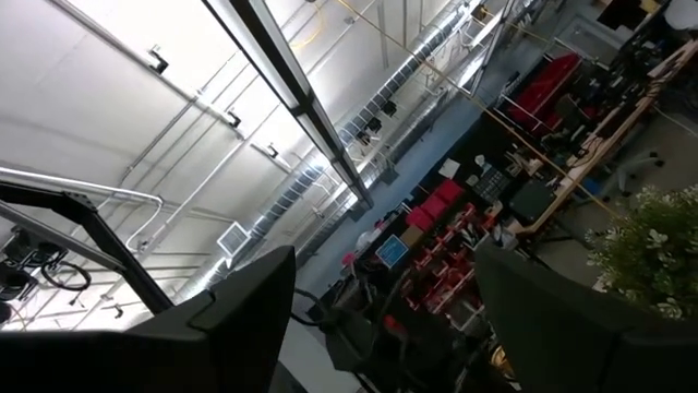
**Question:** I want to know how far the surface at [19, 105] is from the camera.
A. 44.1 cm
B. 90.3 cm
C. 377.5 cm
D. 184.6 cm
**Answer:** D

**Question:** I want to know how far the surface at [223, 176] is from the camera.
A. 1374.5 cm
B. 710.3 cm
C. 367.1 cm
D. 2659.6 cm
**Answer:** C

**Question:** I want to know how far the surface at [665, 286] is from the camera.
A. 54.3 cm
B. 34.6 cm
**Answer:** B

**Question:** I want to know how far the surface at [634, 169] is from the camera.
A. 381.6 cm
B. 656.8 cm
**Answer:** A

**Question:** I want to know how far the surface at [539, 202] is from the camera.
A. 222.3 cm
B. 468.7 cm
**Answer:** A

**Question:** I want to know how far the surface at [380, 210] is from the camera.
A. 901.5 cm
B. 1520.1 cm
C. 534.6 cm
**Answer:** C

